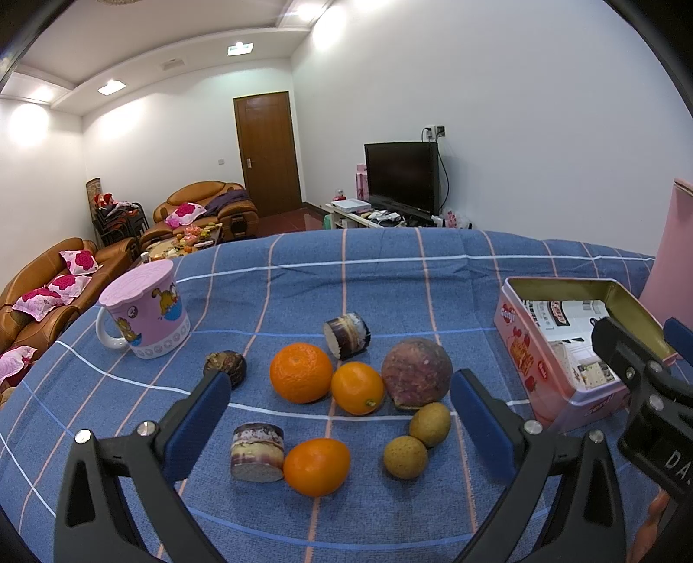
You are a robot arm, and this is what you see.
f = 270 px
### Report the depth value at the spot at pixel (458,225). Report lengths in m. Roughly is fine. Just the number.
1.32

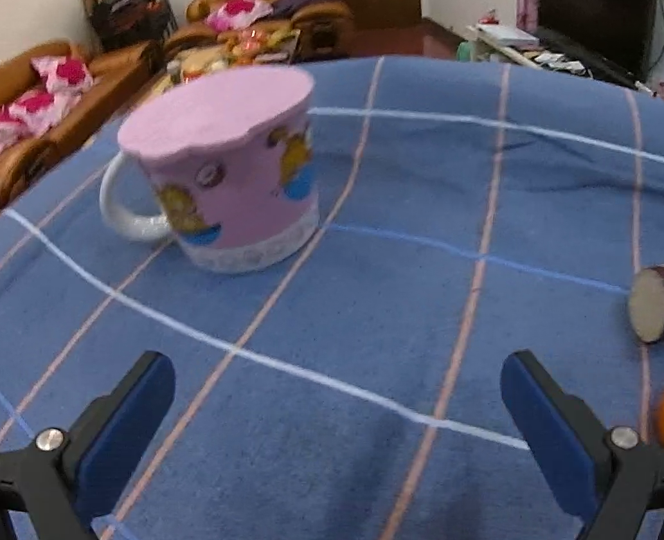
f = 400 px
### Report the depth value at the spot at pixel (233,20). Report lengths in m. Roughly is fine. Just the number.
2.63

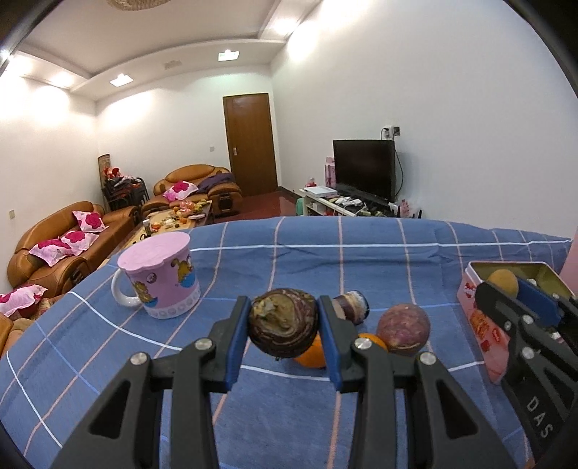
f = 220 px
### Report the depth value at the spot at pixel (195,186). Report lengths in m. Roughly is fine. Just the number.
3.18

